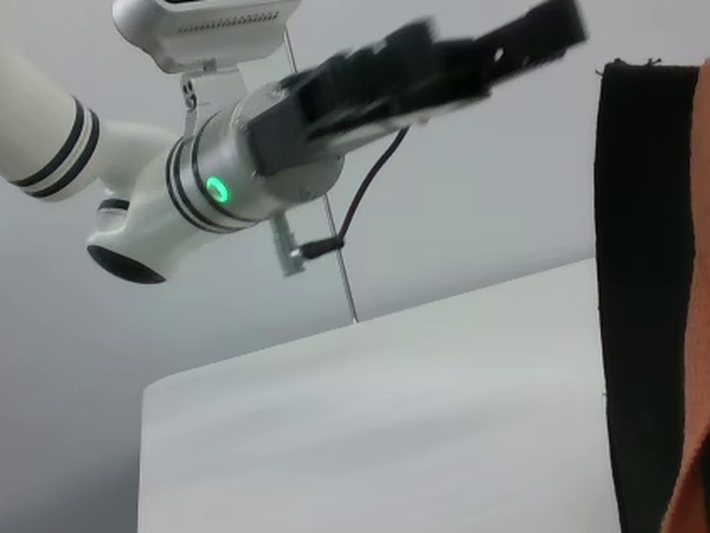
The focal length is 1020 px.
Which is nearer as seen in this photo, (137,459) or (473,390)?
(473,390)

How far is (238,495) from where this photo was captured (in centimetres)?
58.9

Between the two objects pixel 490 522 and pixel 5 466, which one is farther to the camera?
pixel 5 466

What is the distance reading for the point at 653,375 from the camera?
0.33m

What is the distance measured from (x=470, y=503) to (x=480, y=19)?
1.712 feet

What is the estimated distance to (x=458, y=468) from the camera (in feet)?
1.84

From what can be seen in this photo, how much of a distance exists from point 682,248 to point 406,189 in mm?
640

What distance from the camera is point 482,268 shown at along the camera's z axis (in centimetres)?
95.9

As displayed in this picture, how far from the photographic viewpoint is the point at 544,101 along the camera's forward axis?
0.94 m

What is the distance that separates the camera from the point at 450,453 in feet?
1.91

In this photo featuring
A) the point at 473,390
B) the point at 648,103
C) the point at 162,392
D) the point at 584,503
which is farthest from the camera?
the point at 162,392

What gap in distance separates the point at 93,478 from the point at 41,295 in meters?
0.18

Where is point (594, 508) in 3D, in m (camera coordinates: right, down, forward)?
(0.112, 0.113, 0.485)

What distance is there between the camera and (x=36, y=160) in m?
0.55

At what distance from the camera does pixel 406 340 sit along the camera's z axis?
32.31 inches

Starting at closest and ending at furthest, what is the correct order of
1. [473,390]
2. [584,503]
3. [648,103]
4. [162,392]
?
[648,103] → [584,503] → [473,390] → [162,392]

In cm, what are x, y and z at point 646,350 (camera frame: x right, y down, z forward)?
(9.4, 2.7, 33.5)

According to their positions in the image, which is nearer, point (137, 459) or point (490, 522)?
point (490, 522)

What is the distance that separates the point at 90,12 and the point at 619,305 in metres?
0.63

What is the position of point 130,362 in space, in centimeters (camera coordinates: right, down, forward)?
(-20.3, 8.7, 91.8)

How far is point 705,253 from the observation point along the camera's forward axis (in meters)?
0.26

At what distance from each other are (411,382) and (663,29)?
44.6 cm

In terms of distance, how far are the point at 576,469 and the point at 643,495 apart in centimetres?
16.8
